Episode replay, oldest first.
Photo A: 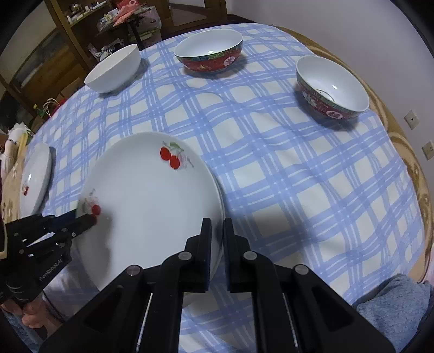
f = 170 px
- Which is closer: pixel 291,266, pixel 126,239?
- Looks like pixel 291,266.
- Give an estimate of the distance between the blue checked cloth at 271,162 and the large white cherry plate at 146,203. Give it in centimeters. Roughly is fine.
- Close to 14 centimeters.
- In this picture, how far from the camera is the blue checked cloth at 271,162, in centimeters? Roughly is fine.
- Roughly 17 centimeters from the viewpoint.
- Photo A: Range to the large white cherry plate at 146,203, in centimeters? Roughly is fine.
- Depth: 17 centimeters.
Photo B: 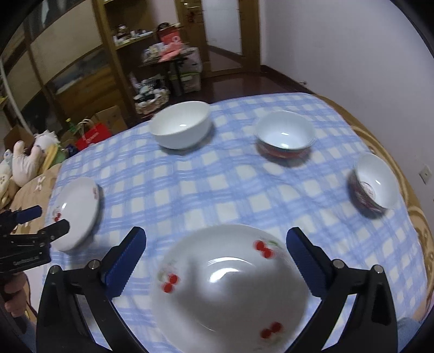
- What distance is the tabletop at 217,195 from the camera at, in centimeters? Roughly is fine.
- 26 centimeters.
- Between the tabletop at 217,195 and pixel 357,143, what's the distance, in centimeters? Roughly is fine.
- Roughly 35 centimeters.
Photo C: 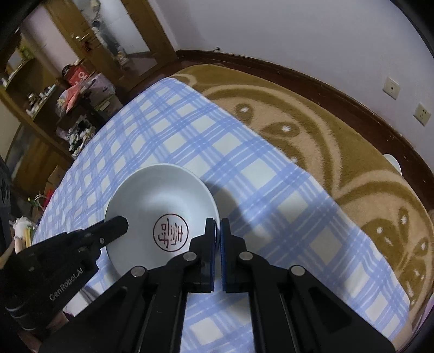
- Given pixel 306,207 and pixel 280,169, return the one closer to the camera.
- I'd say pixel 306,207.
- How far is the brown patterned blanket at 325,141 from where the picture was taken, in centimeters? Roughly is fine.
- I'd say 18 centimeters.
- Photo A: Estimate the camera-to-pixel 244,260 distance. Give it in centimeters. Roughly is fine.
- 7 centimeters from the camera.
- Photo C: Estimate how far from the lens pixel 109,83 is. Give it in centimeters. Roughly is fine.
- Looks like 108 centimeters.
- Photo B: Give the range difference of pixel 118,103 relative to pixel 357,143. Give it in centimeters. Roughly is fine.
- The gap is 81 centimeters.
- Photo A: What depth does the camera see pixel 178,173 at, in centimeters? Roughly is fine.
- It's 16 centimeters away.
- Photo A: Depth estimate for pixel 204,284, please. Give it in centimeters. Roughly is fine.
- Looks like 6 centimeters.
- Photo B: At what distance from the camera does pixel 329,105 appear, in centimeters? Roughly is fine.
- The depth is 41 centimeters.
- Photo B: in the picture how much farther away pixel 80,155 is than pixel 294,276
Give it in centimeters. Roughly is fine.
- About 24 centimeters.
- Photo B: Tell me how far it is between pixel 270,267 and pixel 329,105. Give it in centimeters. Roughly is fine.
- Roughly 51 centimeters in a straight line.
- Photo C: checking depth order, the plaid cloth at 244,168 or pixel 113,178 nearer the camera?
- The plaid cloth at 244,168 is the nearer one.
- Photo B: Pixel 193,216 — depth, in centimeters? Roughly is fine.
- 24 centimeters or so.
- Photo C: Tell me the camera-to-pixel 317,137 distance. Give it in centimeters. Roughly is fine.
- Roughly 19 centimeters from the viewpoint.
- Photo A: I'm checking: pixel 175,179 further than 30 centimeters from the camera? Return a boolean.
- False
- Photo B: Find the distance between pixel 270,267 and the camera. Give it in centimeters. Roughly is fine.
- Close to 18 centimeters.
